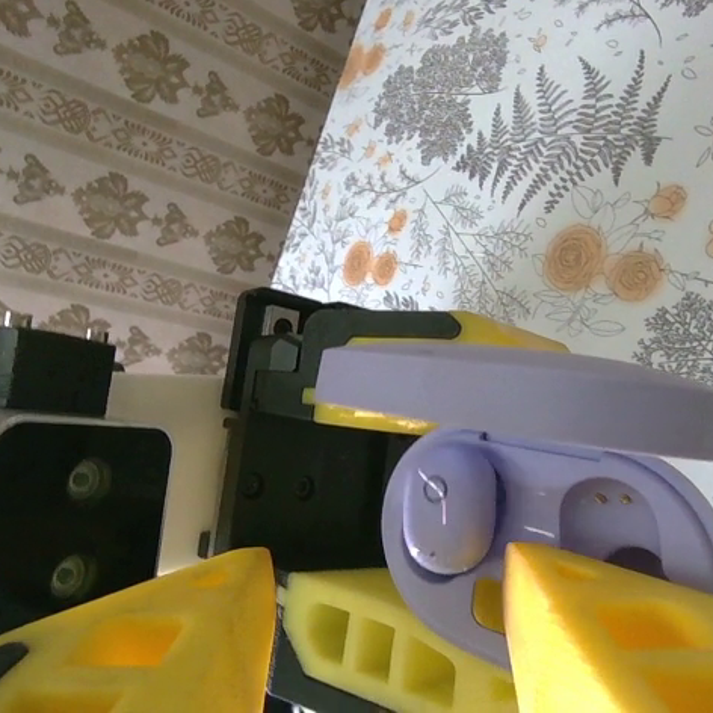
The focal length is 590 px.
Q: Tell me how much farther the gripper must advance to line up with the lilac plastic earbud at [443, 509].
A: That'd be 11 mm.
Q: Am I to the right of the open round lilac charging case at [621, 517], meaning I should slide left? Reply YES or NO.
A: NO
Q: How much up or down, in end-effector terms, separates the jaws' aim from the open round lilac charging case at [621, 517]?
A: Around 10 mm up, I think.
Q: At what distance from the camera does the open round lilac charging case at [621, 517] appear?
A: About 91 mm from the camera.
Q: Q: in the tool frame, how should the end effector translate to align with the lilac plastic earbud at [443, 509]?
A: The offset is 9 mm to the right and 4 mm up.
